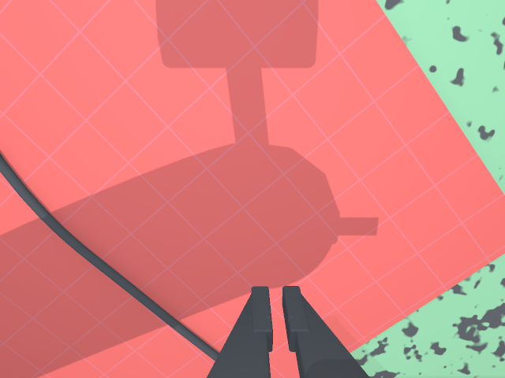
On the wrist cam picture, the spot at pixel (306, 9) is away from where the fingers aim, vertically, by 0.10 m up.
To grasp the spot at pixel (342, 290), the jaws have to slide right.
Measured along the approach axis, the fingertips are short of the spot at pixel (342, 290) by 0.05 m.
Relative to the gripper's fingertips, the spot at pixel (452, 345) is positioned 0.11 m to the right, 0.07 m down and 0.05 m forward.
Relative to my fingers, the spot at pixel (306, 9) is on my right.
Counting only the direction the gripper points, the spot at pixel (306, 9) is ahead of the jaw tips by 0.05 m.
